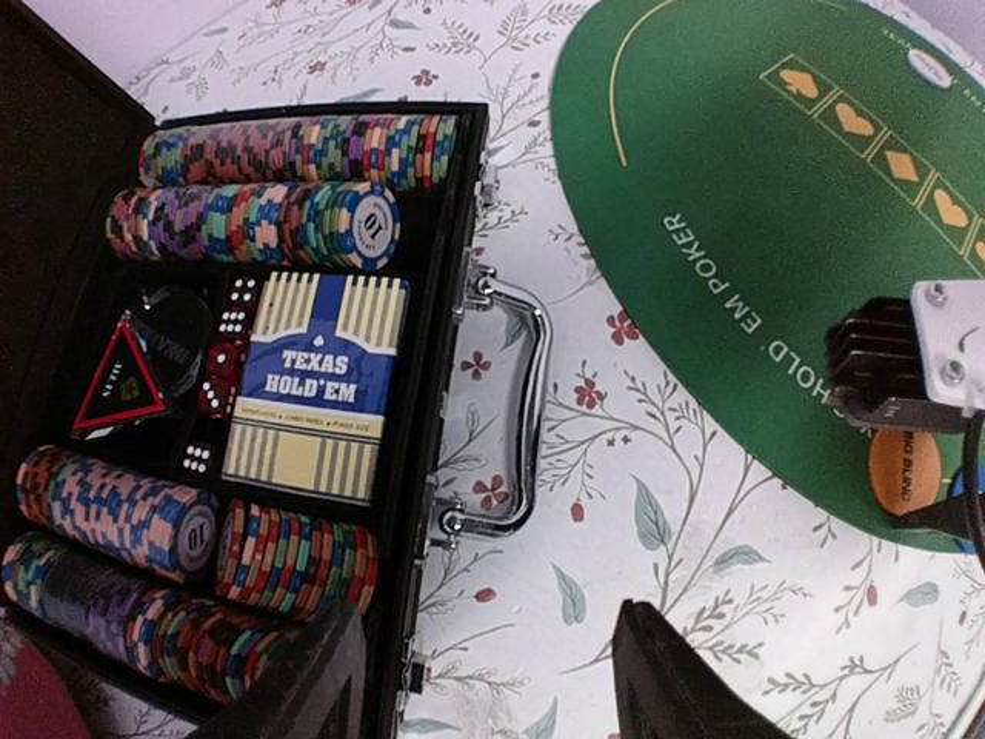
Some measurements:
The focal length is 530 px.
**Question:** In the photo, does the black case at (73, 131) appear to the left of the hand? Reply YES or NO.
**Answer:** YES

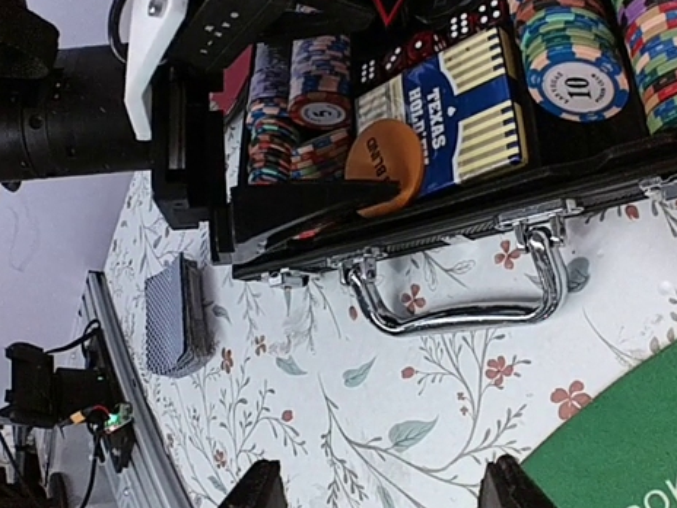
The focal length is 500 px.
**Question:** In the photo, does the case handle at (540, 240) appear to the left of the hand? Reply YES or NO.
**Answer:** NO

